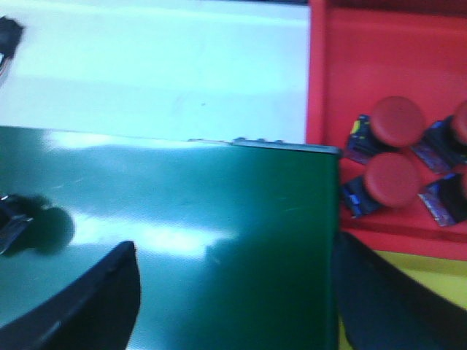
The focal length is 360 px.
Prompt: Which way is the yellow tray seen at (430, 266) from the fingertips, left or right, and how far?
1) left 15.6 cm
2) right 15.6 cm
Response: 2

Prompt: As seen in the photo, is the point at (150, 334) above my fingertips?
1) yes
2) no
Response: 2

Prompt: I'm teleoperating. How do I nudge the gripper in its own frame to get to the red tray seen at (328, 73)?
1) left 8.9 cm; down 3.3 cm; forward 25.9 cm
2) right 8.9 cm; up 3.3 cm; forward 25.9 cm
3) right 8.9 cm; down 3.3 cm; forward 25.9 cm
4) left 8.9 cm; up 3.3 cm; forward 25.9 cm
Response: 2

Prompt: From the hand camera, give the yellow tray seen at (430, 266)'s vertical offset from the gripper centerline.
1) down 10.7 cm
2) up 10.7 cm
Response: 1

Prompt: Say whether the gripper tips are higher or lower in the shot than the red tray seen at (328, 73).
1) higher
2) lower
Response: 2

